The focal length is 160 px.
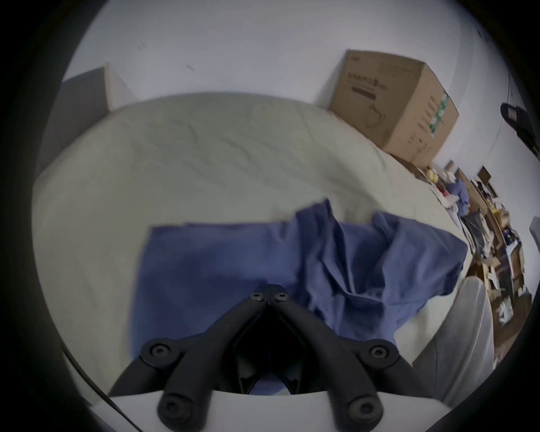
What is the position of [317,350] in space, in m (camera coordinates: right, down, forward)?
(0.018, 0.052, 0.046)

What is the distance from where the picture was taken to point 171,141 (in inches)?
10.61

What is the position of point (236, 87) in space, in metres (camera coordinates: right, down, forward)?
(-0.201, -0.777, 0.740)

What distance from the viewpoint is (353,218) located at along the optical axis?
22.3cm

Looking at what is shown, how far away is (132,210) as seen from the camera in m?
0.16

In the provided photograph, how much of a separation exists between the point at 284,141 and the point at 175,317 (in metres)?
0.37

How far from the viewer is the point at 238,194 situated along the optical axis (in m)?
0.21

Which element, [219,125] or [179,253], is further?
[219,125]

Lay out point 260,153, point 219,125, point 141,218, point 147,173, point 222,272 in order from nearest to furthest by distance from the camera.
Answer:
point 222,272, point 141,218, point 147,173, point 260,153, point 219,125

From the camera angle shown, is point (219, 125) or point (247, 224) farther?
point (219, 125)

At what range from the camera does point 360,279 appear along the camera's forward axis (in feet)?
0.46

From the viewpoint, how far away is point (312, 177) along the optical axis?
26.7cm

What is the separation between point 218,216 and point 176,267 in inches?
2.94

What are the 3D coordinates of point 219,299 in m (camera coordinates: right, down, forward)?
(-0.041, 0.067, 0.114)

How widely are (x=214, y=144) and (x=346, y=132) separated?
1.767 ft

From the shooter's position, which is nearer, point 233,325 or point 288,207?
point 233,325

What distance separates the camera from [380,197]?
0.29 meters

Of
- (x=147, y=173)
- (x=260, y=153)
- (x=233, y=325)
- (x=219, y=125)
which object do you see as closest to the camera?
(x=233, y=325)

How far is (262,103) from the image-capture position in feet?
1.88

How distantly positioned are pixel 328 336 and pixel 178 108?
2.228 ft

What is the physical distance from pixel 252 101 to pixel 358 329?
79.2cm

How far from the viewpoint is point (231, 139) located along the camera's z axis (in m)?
0.30

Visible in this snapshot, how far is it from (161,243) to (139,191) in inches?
4.28
